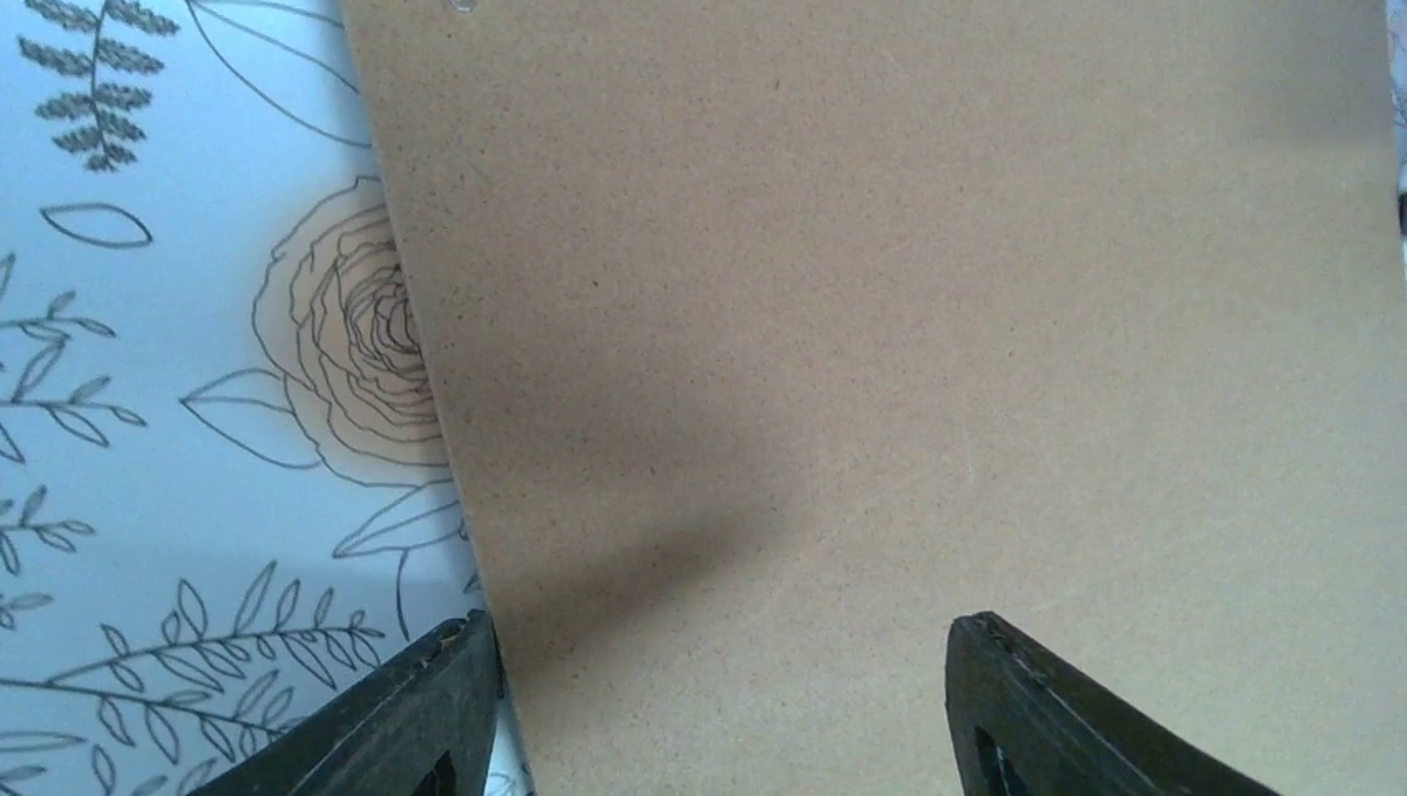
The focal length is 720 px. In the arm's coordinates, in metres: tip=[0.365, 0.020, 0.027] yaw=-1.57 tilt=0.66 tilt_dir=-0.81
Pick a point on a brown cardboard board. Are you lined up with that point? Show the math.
Brown cardboard board: at (906, 282)
Going straight down, the gripper lands at: (665, 621)
Gap right in the picture ≈ 0.050 m
Gap up in the picture ≈ 0.055 m
Picture right, in the arm's axes = (cos(yaw), sin(yaw)) = (cos(-1.57), sin(-1.57)) = (0.001, -1.000)
Picture up, in the arm's axes = (-sin(yaw), cos(yaw)) = (1.000, 0.001)
Move = gap right × picture right + gap up × picture up = 0.050 × (0.001, -1.000) + 0.055 × (1.000, 0.001) = (0.055, -0.050) m
New position = tip + move = (0.365, 0.020) + (0.055, -0.050) = (0.420, -0.030) m
Distance to move = √(0.055² + (-0.050)²) = 0.074 m
Lined up (within 0.02 m)? 0.074 ≥ 0.02, so no
